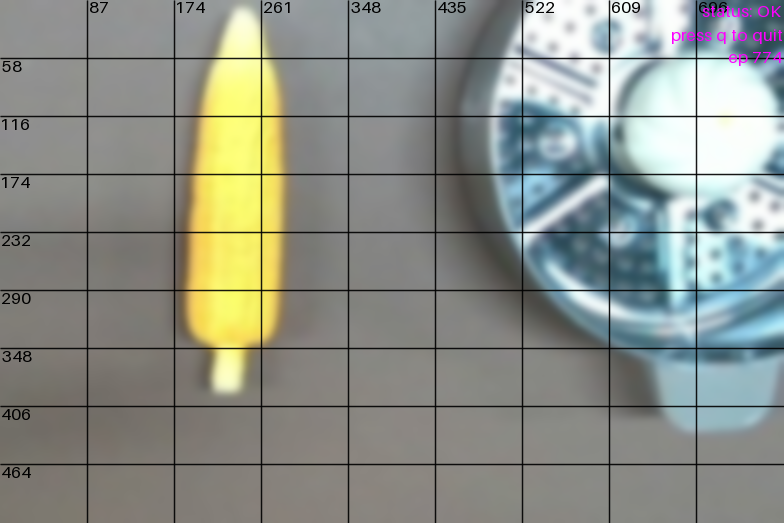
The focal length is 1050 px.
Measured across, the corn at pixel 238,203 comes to 5.0 cm.
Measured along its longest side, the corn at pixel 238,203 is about 20.6 cm.
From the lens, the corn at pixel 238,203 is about 54.6 cm away.
